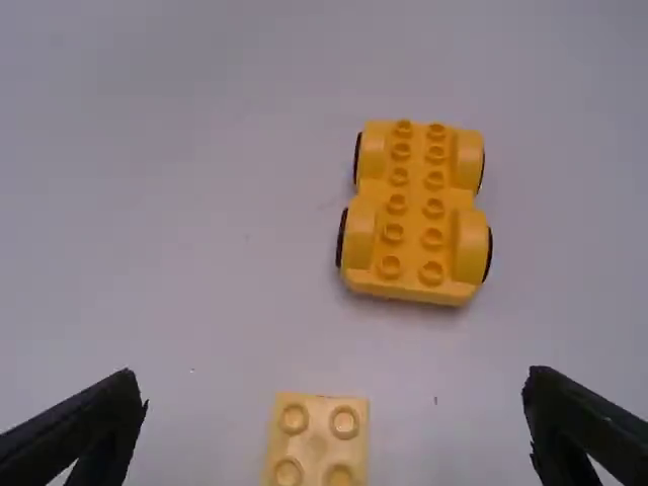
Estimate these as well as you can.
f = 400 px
What tool-frame translation puts the tip on the yellow block at pixel (318,432)?
Answer:
left by 0.2 in, down by 1.5 in, forward by 0.7 in
